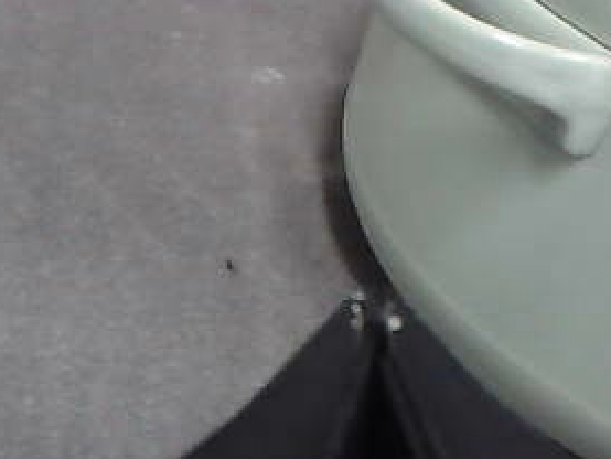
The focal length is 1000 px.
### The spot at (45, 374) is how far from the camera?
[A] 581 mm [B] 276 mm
B

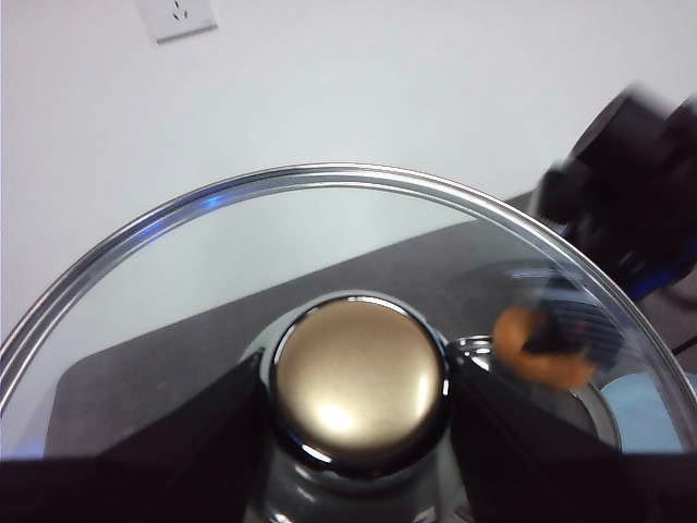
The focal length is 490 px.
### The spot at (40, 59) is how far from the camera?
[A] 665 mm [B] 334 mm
A

